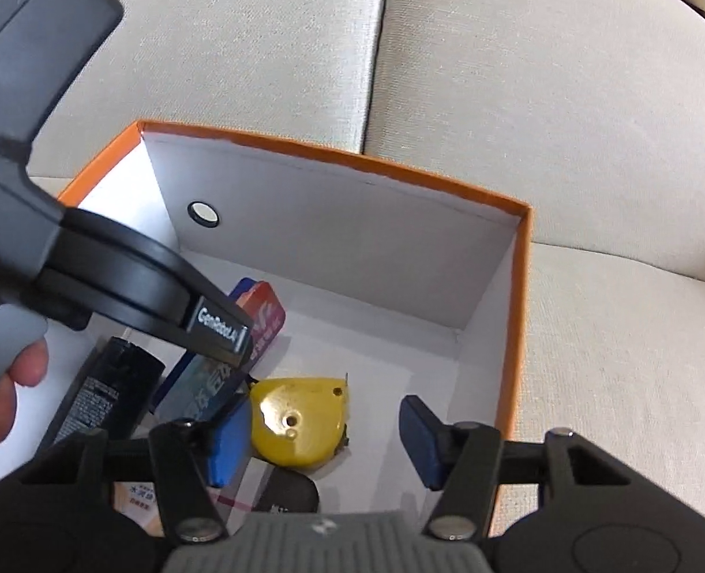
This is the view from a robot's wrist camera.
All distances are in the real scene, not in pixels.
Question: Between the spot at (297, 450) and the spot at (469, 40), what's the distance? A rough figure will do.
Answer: 320 millimetres

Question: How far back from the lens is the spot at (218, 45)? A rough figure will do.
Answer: 312 millimetres

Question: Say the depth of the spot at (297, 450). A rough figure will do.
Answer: 197 millimetres

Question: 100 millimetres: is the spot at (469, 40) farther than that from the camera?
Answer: yes

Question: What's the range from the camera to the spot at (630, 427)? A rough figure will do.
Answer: 241 millimetres

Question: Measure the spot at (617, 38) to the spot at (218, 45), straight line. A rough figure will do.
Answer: 345 millimetres

